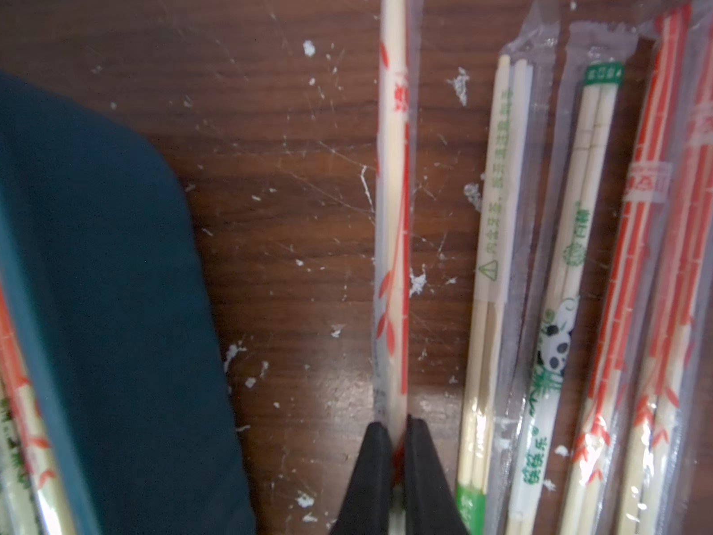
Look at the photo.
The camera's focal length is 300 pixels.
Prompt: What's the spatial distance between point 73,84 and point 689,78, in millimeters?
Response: ~249 millimeters

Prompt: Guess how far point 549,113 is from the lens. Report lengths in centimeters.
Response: ~10.5 centimeters

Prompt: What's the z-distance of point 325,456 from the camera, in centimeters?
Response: ~13.6 centimeters

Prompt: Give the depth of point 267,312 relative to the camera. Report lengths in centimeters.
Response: ~13.7 centimeters

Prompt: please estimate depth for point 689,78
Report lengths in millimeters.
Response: ~96 millimeters

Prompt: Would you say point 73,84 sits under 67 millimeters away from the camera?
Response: no

